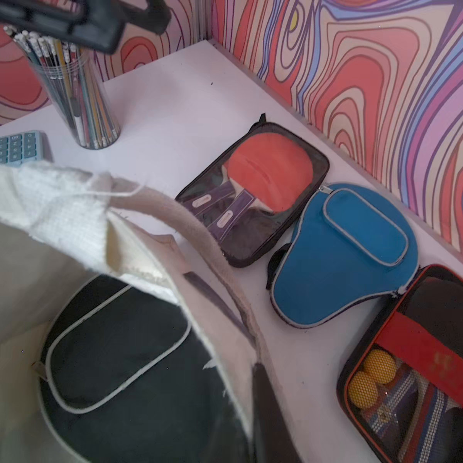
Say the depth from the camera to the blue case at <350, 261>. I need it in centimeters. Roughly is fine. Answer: 42 centimeters.
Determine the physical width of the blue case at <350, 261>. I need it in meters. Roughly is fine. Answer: 0.19 meters.
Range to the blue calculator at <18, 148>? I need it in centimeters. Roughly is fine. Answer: 44 centimeters.
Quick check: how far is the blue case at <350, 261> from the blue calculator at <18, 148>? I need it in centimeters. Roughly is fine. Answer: 59 centimeters.
